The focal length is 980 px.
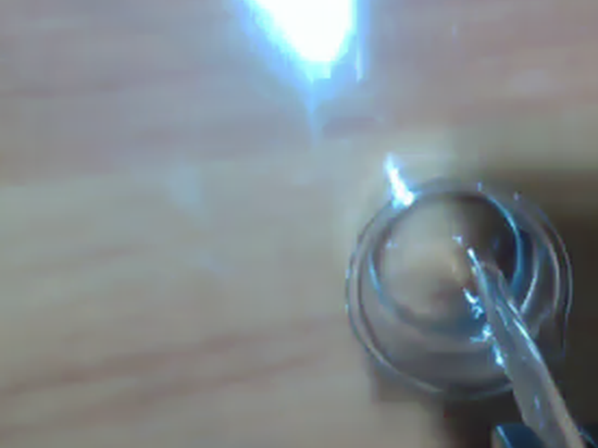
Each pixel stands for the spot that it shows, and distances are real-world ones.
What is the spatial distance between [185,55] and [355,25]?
68 mm

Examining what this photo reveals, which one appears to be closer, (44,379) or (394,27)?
(394,27)

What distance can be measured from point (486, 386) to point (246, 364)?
9.9cm

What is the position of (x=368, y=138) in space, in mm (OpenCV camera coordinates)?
(28, -35, 393)

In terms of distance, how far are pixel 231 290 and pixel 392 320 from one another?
0.067 m

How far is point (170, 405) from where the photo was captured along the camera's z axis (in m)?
0.415

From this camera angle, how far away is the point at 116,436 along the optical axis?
1.372ft

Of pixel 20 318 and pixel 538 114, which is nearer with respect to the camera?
pixel 538 114

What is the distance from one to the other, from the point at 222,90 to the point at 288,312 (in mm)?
94

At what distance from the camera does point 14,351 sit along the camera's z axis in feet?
1.369

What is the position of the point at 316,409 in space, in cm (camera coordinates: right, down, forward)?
(0.7, 7.7, 41.0)

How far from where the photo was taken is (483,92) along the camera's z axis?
38.7 cm

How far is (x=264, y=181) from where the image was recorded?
0.399m

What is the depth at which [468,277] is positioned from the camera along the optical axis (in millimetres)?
394

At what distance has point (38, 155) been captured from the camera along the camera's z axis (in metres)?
0.405

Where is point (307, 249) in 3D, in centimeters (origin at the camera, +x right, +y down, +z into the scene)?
(0.4, 1.0, 40.1)

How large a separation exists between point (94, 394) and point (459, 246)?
0.163 metres

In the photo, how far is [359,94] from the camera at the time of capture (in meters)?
0.391

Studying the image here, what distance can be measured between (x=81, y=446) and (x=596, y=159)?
9.56 inches

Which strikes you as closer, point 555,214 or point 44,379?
point 555,214

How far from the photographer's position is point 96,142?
40.2 cm
